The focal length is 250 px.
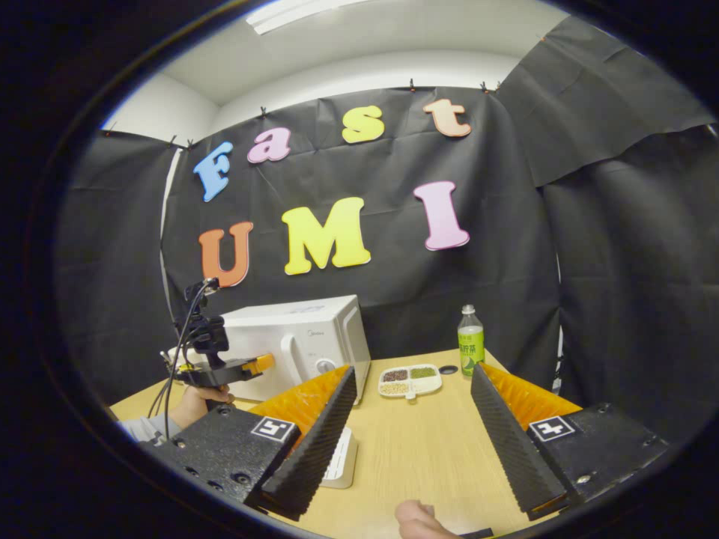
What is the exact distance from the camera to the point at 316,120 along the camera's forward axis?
3.038ft

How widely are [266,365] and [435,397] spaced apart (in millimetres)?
372

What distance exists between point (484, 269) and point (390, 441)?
67.7cm

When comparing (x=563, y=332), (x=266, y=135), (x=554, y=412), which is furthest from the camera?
(x=266, y=135)

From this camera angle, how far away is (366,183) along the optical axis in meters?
0.878

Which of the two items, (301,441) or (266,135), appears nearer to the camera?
(301,441)

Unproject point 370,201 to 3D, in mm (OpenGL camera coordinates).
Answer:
(33, 287, -867)

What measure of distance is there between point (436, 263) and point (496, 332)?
0.363m

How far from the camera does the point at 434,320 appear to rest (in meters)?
0.786

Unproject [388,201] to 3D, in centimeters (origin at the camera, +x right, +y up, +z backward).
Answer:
(9.9, 28.3, -84.8)

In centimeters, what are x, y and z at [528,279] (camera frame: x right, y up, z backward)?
(57.8, -3.8, -67.9)

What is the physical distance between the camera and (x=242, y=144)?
91.8cm

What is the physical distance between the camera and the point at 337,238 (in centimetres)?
89.1

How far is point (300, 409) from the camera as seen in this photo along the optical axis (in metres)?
0.096

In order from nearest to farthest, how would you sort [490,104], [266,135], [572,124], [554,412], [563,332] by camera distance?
1. [554,412]
2. [572,124]
3. [563,332]
4. [490,104]
5. [266,135]

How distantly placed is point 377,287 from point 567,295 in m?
0.686

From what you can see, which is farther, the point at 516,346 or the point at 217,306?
the point at 217,306

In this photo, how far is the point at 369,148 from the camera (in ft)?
2.848

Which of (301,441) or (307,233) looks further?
(307,233)

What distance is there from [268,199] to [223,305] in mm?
543

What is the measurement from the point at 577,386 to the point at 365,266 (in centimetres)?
97.6

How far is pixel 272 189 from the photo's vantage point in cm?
94.4

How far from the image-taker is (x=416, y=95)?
835 millimetres
